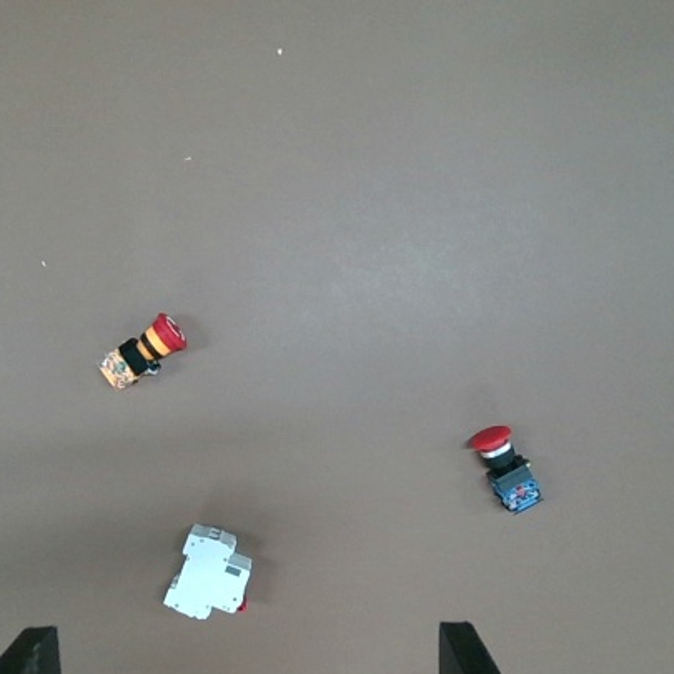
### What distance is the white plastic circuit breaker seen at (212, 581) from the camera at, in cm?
59.8 centimetres

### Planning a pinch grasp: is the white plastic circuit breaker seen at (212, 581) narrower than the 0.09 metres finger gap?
Yes

